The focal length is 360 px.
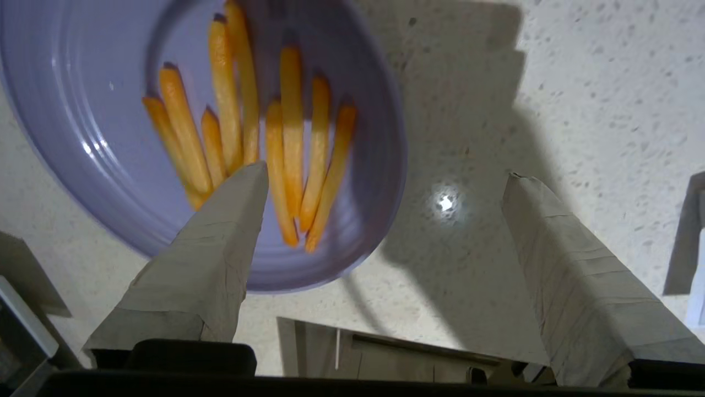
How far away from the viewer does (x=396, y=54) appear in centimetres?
16.4

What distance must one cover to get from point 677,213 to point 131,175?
302 mm

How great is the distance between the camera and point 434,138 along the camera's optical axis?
0.184 m

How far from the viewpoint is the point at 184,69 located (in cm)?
17.5

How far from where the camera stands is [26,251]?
254mm

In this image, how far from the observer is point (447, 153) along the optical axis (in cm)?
18.6

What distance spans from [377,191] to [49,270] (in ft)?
0.850

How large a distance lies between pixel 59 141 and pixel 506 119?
23.2 cm

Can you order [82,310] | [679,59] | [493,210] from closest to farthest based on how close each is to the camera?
[679,59]
[493,210]
[82,310]

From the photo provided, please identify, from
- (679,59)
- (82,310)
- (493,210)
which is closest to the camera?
(679,59)

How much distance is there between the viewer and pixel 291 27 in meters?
0.161

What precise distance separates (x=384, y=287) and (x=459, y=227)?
71mm

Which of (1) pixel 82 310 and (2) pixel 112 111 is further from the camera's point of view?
(1) pixel 82 310

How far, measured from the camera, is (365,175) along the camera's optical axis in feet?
0.627

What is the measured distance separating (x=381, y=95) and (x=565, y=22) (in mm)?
82

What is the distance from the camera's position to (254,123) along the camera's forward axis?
185 millimetres

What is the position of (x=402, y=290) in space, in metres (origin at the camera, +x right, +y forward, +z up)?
(0.034, 0.246, -0.063)

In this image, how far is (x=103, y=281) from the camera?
0.867 ft

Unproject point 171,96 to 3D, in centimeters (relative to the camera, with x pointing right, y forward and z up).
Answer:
(-9.3, 18.0, 5.3)

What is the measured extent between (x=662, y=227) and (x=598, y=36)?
0.112 meters

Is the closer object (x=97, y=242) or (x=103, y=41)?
(x=103, y=41)

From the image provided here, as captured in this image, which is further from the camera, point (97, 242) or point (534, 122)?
point (97, 242)

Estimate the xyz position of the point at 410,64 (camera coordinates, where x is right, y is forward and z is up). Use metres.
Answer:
(0.027, 0.166, 0.063)
